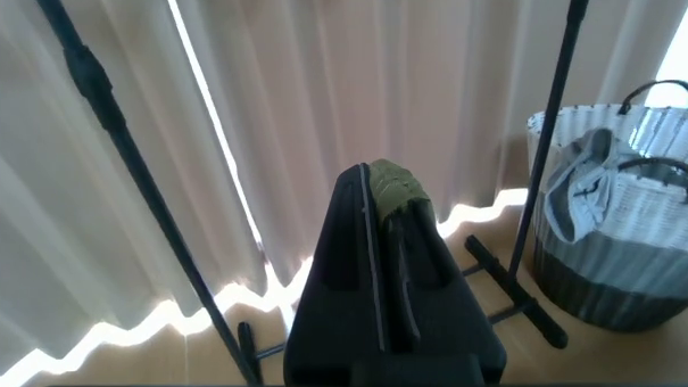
Depth comparison of point 266,326 and point 340,43: the farther is point 266,326.
Between point 266,326 and point 340,43, the distance is thirty-one inches.
The scene depth at point 183,184 is thirty-five inches.
In camera coordinates, point 414,103 has a depth of thirty-eight inches.
In this photo, of point 585,154 and point 599,345, the more distant one is point 599,345.
From the viewpoint of this photo, point 657,50 is forty-five inches away.
